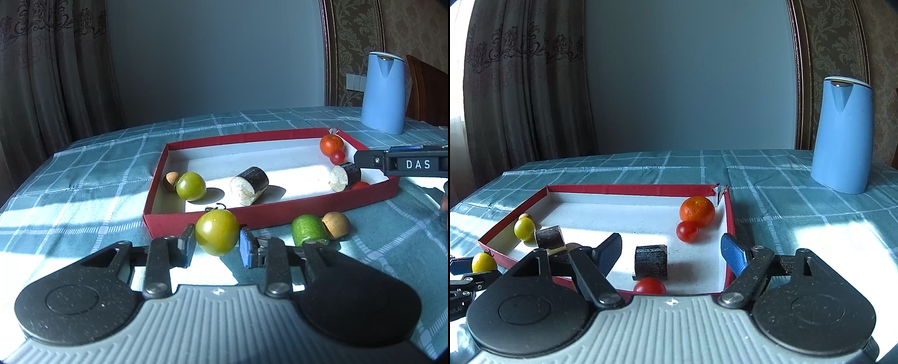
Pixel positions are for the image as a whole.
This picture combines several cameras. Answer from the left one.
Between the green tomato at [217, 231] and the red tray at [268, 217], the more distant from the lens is the red tray.
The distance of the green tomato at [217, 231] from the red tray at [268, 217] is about 3.0 in.
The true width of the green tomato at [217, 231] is 1.2 in.
